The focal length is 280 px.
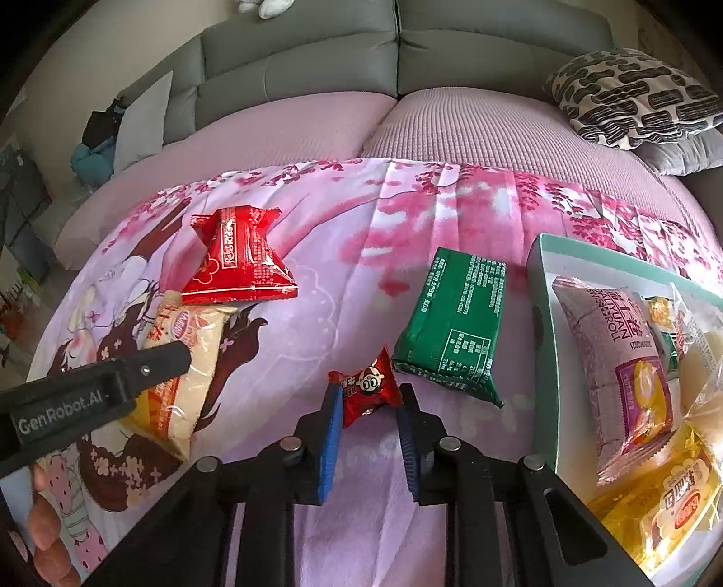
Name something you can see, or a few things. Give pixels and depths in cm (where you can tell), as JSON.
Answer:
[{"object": "small red candy", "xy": [368, 391], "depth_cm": 10.9}, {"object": "teal box", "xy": [540, 289], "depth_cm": 12.6}, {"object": "grey sofa", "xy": [407, 59]}, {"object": "green packet", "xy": [452, 325], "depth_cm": 11.8}]

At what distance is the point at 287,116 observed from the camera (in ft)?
1.59

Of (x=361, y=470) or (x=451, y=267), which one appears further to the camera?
(x=451, y=267)

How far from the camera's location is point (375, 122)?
1.559 ft

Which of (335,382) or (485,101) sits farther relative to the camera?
(485,101)

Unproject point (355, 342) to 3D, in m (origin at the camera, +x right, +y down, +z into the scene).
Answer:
(-0.006, 0.013, 0.146)

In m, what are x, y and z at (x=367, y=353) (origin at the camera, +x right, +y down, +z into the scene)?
(0.000, 0.018, 0.142)

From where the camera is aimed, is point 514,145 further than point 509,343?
Yes

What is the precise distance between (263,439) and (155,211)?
370 mm

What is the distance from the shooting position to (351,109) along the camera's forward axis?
1.599 ft

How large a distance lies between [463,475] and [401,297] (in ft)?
0.36

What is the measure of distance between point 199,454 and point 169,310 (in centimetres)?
8.4

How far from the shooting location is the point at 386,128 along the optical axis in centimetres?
36.5

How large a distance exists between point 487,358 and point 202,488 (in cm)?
11.0

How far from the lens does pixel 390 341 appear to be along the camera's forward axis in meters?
0.14

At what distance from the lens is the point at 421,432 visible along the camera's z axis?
8.2 centimetres

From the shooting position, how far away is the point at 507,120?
319 millimetres

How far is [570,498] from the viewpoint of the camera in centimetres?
4.5
